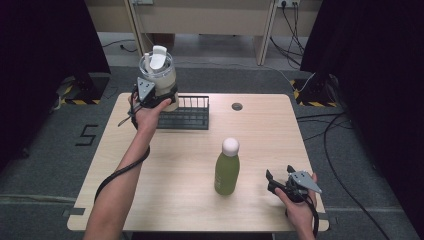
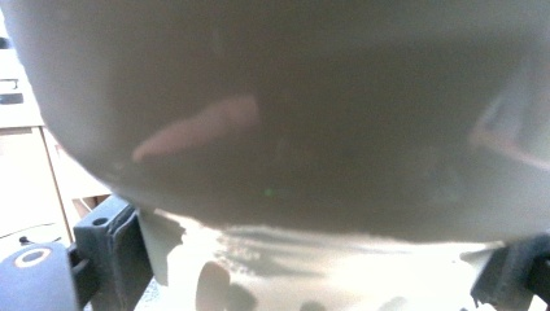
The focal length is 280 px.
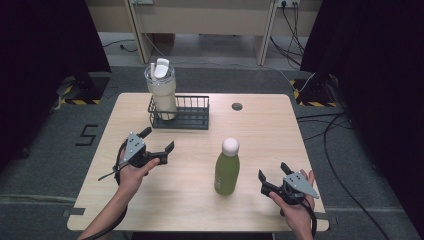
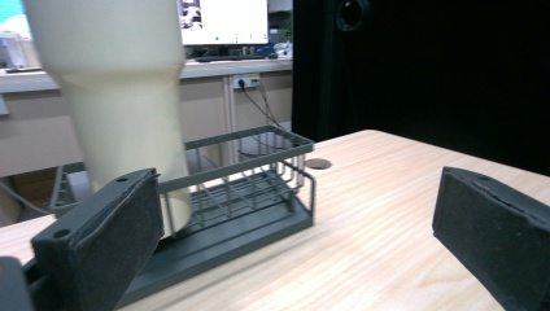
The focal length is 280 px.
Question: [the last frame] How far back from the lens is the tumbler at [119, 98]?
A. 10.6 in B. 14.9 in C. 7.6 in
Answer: C

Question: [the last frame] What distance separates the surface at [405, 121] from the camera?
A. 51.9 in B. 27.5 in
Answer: A

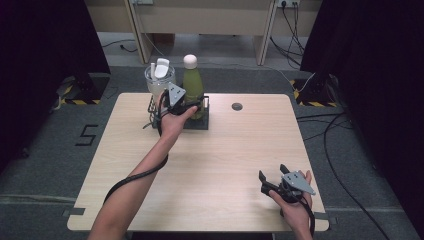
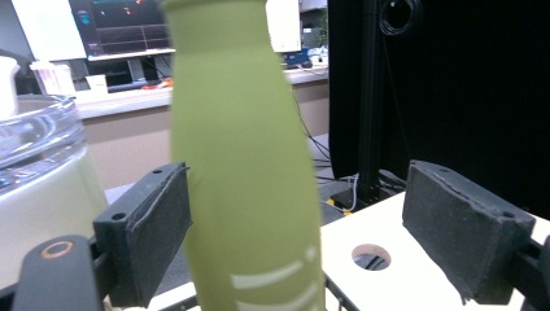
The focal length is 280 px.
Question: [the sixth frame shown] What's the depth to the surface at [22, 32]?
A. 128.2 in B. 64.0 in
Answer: A

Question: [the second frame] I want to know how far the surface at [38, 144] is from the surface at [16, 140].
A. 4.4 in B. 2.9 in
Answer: B

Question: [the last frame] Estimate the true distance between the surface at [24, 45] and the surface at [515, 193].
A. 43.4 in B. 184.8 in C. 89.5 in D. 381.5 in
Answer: B

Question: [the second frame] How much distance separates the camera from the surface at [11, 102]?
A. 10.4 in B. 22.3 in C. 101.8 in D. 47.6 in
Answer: D

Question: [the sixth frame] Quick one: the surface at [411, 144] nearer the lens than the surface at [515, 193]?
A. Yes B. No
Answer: B

